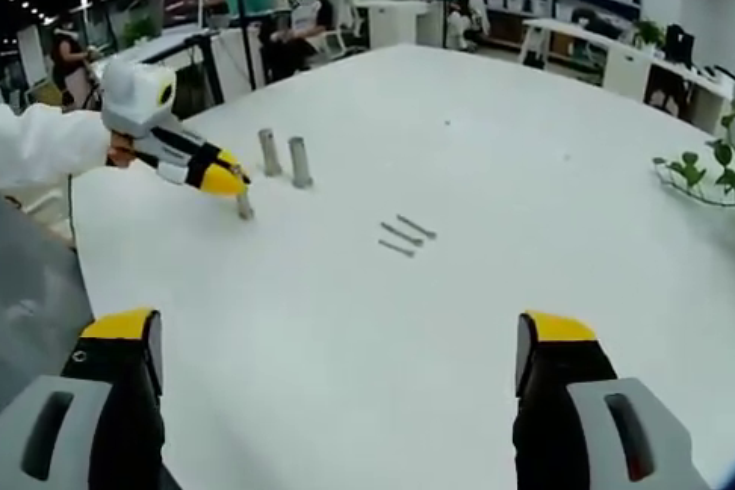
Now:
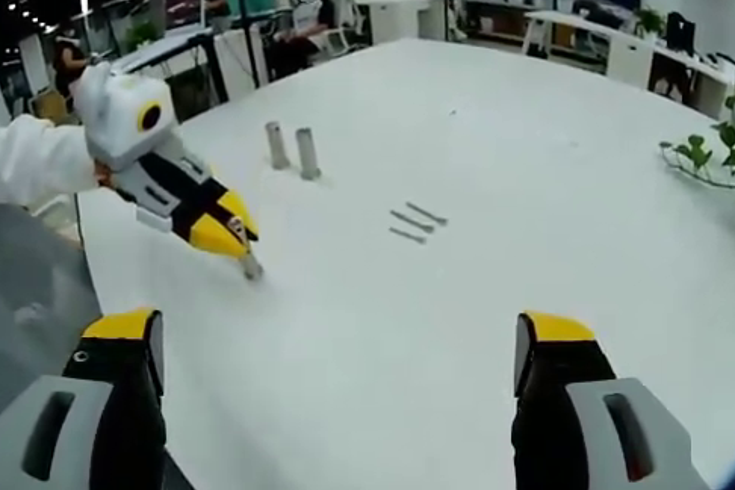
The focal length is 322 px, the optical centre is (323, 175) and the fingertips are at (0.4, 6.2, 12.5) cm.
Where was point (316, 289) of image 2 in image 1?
[307, 297]
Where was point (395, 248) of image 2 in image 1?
[385, 260]
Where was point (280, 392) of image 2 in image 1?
[271, 395]
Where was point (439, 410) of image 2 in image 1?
[426, 418]
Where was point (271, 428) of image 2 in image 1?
[262, 430]
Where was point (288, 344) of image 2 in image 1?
[279, 348]
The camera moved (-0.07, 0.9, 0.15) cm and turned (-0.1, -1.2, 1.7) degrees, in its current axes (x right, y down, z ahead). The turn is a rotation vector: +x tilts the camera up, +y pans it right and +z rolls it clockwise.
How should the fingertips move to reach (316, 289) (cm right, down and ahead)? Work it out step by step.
Match in image 1: (307, 297)
Lens distortion: small
With the camera's turn undone = (307, 297) rotated by (0.1, 1.2, -1.7) degrees = (317, 297)
Parallax in y = 297 − 289 = 8 px, too small to triangulate
Depth ≈ 26.7 cm
Right of the camera ≈ -0.6 cm
Down from the camera ≈ 10.0 cm
From the fingertips = (right, down, depth) − fingertips = (-0.6, 10.0, 26.7) − (0.4, 6.2, 12.5) = (-1.0, 3.8, 14.2) cm
Is that point where the fingertips would close? no
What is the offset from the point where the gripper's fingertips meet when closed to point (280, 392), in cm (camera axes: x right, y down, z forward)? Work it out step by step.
Match in image 1: (271, 395)
Lens distortion: too large to triangulate
Depth ≈ 19.0 cm
Right of the camera ≈ -3.1 cm
Down from the camera ≈ 15.5 cm
From the fingertips = (right, down, depth) − fingertips = (-3.1, 15.5, 19.0) − (0.4, 6.2, 12.5) = (-3.5, 9.3, 6.5) cm
Is that point where the fingertips would close? no
